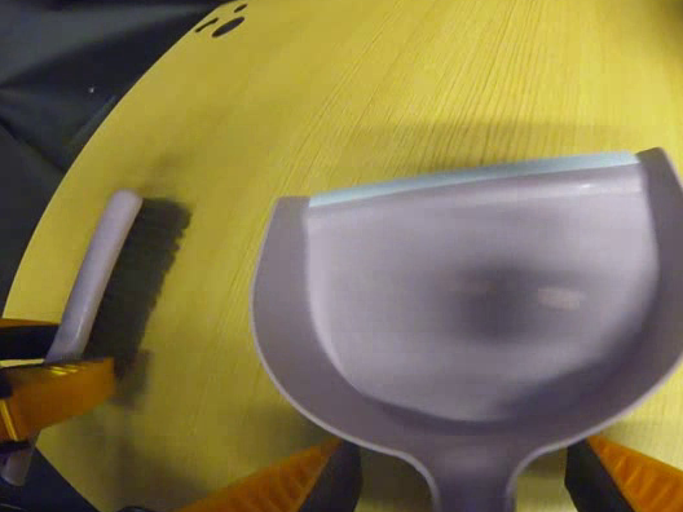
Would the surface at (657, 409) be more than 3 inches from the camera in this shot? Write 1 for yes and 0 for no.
1
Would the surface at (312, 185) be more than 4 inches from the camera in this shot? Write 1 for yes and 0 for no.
1
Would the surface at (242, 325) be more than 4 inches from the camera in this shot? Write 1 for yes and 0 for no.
1
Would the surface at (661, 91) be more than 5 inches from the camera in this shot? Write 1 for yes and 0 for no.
1
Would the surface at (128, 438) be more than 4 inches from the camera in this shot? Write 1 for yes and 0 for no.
1
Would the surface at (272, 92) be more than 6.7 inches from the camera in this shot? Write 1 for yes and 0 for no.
1
